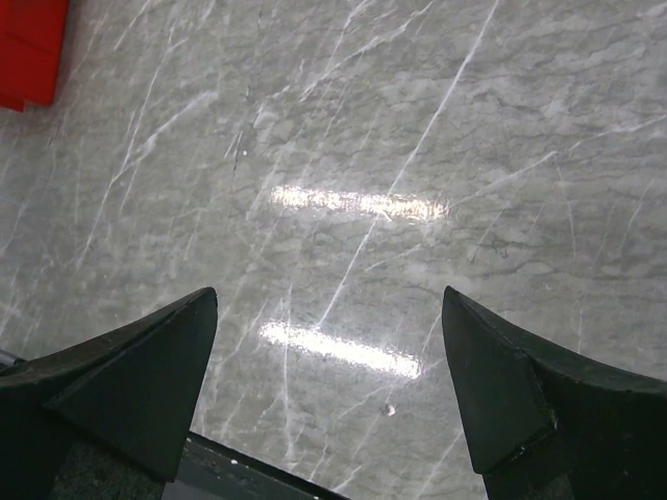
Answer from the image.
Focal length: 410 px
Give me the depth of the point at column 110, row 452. Roughly 0.083 meters.
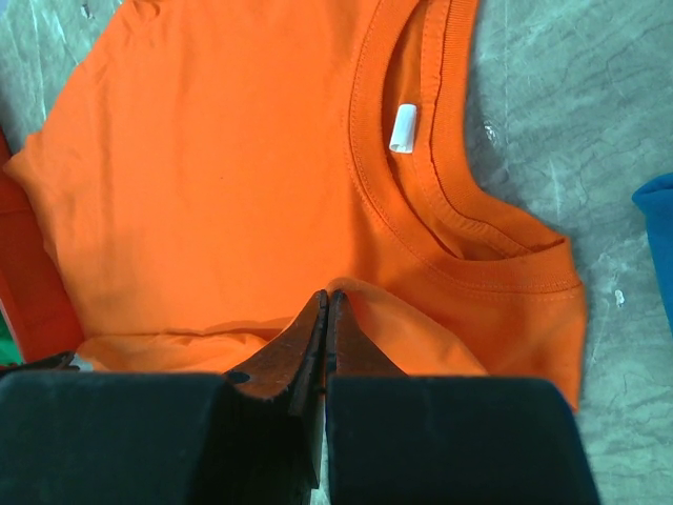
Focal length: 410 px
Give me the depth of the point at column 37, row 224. Roughly 0.550 meters.
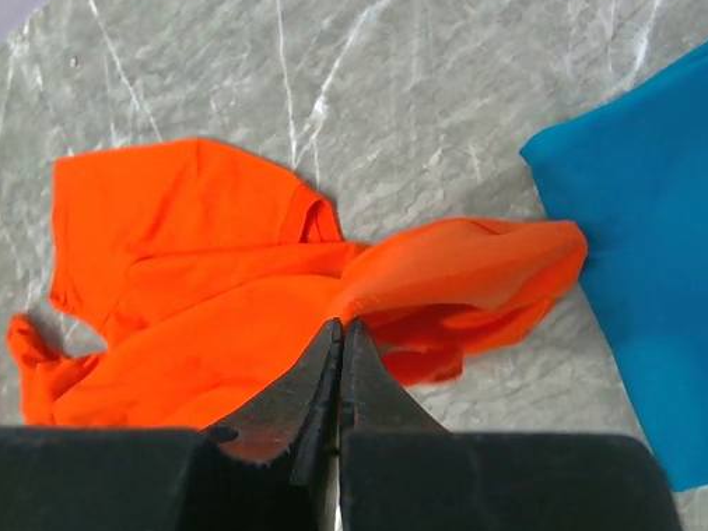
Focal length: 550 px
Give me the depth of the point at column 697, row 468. Roughly 0.286 meters.
